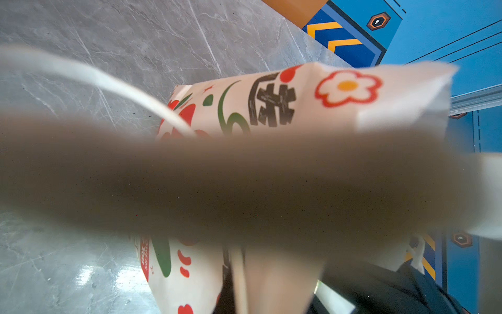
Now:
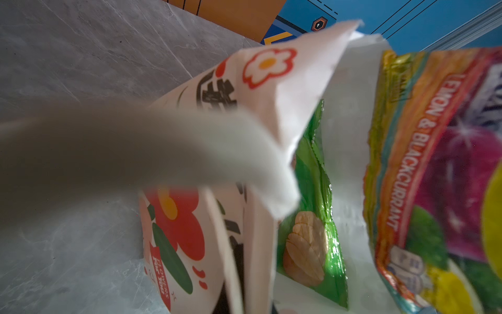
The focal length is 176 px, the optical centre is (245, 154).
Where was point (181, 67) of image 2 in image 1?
[202, 39]
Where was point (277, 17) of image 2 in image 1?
[328, 2]
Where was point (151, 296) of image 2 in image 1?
[116, 259]
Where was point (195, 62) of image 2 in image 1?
[219, 36]
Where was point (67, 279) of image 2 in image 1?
[44, 221]
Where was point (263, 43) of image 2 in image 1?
[305, 30]
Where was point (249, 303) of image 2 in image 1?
on the gripper
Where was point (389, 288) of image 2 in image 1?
moved
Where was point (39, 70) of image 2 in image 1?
[56, 12]
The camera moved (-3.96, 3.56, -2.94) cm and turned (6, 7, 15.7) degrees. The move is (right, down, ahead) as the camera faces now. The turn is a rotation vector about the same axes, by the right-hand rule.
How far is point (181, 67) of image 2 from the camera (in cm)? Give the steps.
Same point in image 1: (202, 39)
Lens distortion: small, but non-square pixels can throw off triangulation
Depth by eye ≈ 39.1 cm
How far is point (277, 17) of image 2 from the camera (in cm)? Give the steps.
Same point in image 1: (328, 2)
Lens distortion: small, but non-square pixels can throw off triangulation
Depth by eye ≈ 50.2 cm
